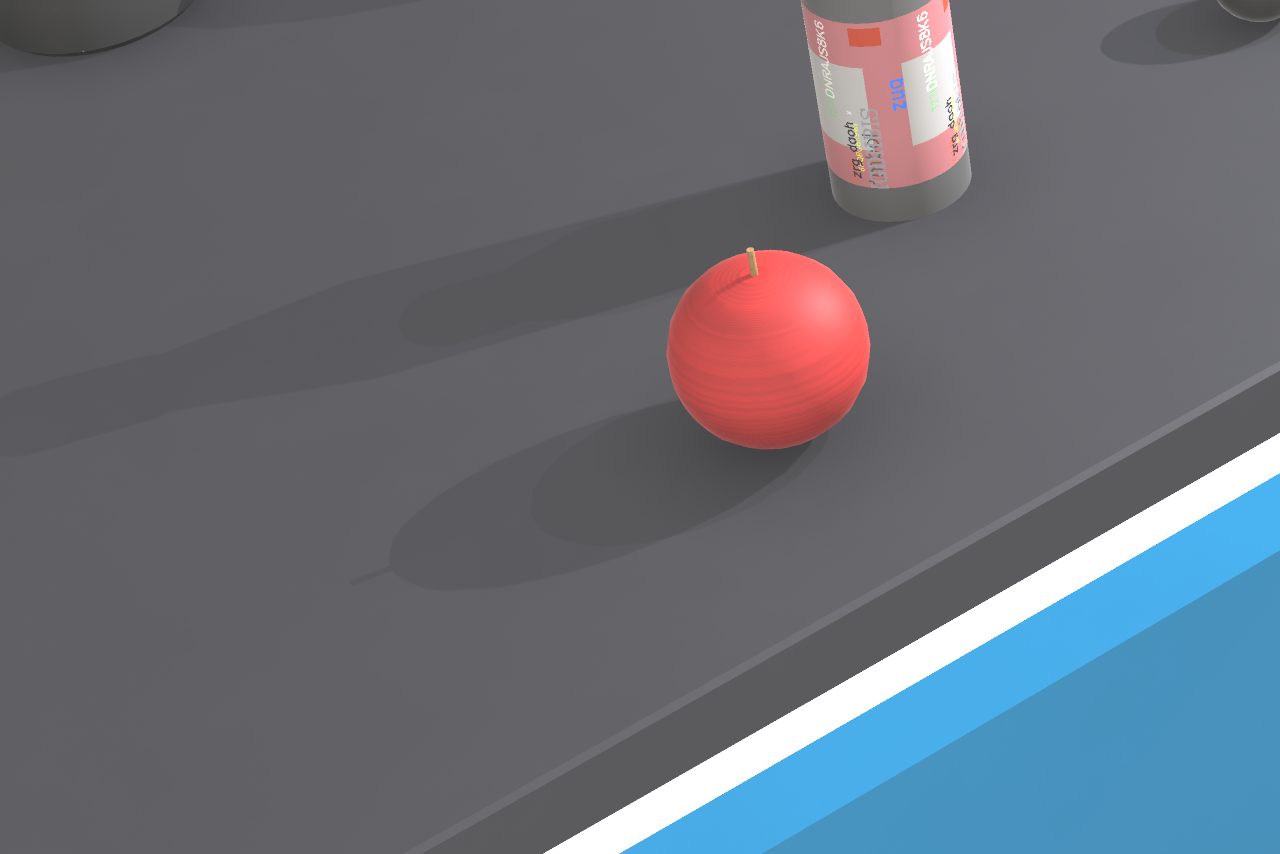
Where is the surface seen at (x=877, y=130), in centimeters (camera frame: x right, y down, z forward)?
(8.5, -10.6, 125.0)

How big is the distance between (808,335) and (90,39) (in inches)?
17.61

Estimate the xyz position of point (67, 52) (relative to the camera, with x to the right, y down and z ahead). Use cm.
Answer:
(-24.0, -15.7, 146.4)

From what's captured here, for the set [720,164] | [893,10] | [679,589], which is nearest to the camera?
[679,589]

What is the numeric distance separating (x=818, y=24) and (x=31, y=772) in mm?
380

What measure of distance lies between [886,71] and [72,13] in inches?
15.46

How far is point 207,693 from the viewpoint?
1131mm

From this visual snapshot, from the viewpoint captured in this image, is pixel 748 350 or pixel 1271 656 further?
pixel 748 350

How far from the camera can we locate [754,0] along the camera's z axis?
1413mm

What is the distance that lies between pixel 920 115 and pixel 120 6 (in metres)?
0.384

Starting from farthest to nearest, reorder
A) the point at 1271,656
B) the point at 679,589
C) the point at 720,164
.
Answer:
1. the point at 720,164
2. the point at 679,589
3. the point at 1271,656

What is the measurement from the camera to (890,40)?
1227 mm

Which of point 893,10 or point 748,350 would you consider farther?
point 893,10

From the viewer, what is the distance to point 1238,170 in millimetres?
1263

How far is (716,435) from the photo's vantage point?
1170 millimetres

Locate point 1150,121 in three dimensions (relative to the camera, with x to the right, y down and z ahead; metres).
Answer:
(0.190, -0.114, 1.297)

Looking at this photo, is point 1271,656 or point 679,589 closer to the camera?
point 1271,656

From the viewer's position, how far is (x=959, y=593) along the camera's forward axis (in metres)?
1.137

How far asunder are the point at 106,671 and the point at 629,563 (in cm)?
17.6

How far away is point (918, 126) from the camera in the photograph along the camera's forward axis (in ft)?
4.102

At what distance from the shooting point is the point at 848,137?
1258 millimetres

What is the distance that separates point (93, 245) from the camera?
53.23 inches

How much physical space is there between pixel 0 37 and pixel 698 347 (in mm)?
462
